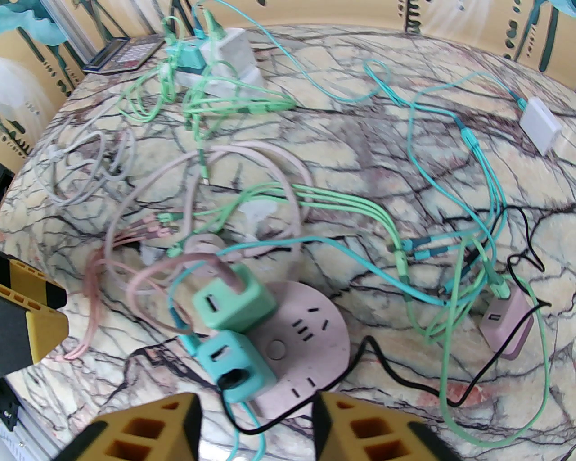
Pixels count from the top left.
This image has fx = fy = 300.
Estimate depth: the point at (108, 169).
37.3 cm
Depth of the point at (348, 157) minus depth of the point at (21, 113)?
-22.8 cm
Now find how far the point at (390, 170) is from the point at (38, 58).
82.3 cm
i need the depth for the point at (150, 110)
40.7 cm
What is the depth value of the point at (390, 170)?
26.1 cm
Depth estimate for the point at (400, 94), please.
29.9 cm
